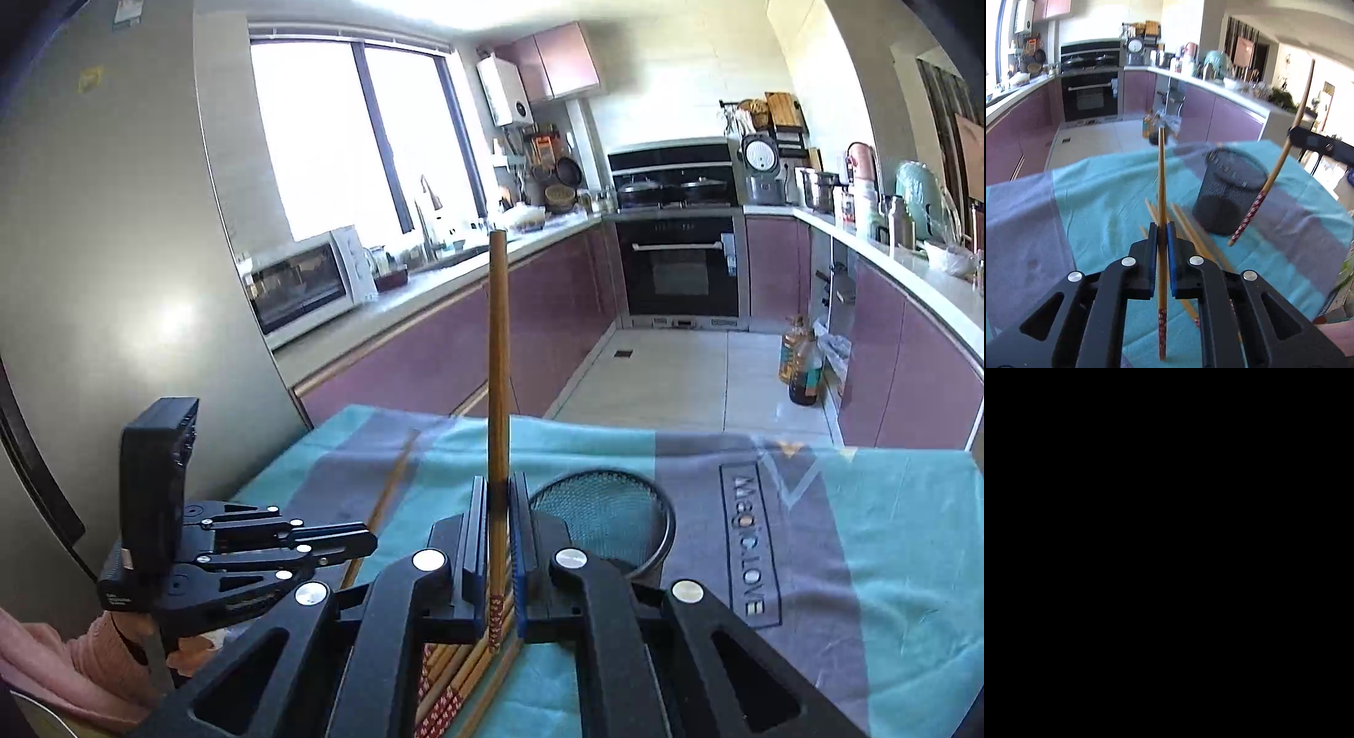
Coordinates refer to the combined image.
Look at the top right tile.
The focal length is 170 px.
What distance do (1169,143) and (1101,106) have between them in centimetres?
108.9

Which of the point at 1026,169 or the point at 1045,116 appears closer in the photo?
the point at 1026,169

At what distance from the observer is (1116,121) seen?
2238 mm

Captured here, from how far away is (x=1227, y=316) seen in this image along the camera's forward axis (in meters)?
0.04

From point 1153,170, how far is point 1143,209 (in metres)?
0.09

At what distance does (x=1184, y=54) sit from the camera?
59.31 inches

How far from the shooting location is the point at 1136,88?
2045 mm

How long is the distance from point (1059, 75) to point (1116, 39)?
3.169 ft

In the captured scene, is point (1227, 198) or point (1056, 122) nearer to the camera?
point (1227, 198)

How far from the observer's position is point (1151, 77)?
1.96 metres

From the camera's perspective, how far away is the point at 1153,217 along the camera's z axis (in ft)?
0.84

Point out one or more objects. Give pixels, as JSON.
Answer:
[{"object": "bamboo chopstick", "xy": [1161, 175]}, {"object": "black mesh cup", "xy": [1230, 195]}]

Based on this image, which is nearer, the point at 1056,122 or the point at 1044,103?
the point at 1044,103

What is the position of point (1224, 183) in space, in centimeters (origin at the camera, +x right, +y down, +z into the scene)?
(6.2, -0.1, 19.4)

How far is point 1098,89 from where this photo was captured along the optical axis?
6.057 feet

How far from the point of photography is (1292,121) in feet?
2.39

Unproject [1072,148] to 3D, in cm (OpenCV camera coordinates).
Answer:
(-104.5, -38.8, 164.7)

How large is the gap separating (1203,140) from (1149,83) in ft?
4.55
